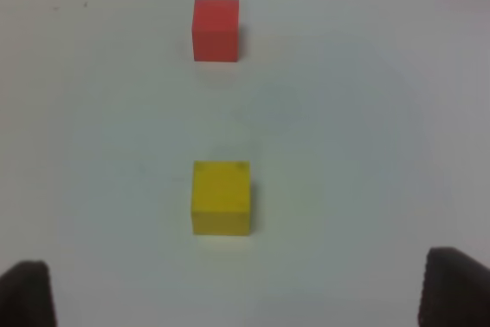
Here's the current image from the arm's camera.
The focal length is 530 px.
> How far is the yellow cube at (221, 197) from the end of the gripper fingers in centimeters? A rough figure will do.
23 centimetres
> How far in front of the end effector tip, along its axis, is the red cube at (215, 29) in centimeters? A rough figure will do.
35 centimetres
